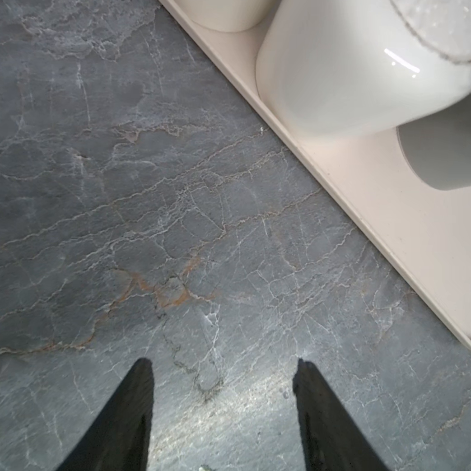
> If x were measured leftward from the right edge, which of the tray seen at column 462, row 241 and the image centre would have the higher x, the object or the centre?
the centre
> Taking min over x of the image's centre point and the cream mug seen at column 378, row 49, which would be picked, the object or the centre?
the centre
